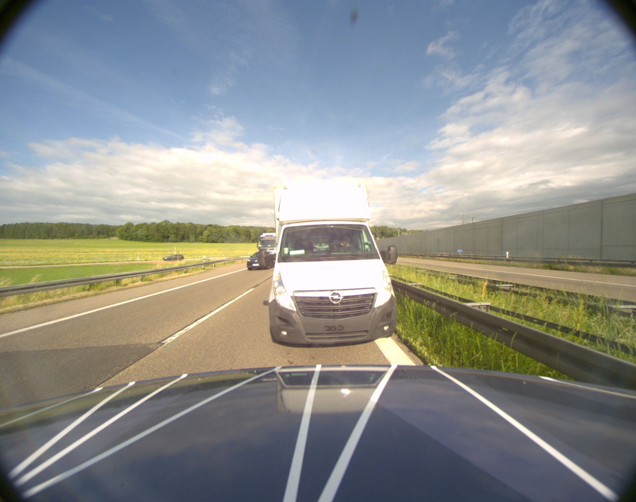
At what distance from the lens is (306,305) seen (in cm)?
302

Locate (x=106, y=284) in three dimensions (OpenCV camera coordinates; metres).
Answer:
(-10.02, 1.46, 10.54)

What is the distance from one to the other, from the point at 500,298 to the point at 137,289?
14.7 meters

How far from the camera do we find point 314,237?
14.6ft

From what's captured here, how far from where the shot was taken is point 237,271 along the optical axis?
1997 cm

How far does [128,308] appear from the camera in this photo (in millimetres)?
7330

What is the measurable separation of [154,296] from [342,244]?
8817 millimetres

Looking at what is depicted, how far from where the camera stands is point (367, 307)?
3.08 m

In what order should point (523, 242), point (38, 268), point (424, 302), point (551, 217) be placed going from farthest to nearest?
point (38, 268) > point (523, 242) > point (551, 217) > point (424, 302)

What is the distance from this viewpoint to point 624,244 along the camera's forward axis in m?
17.8

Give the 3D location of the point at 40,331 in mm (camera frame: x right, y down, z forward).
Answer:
(-6746, 1871, 5397)

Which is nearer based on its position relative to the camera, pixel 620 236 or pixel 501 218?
pixel 620 236

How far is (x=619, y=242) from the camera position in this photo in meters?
18.1

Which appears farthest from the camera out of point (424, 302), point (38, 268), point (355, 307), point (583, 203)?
point (38, 268)

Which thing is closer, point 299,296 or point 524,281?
point 299,296

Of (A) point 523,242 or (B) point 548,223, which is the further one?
(A) point 523,242

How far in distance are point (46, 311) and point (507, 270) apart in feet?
82.5

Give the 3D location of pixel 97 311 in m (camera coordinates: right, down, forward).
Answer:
(-6.98, 1.82, 7.03)

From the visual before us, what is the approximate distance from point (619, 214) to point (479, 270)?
42.6 feet

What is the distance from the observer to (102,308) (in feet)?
24.5

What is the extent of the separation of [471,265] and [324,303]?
82.0ft

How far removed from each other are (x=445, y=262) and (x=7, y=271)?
64.7 meters

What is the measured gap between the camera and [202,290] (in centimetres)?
1044
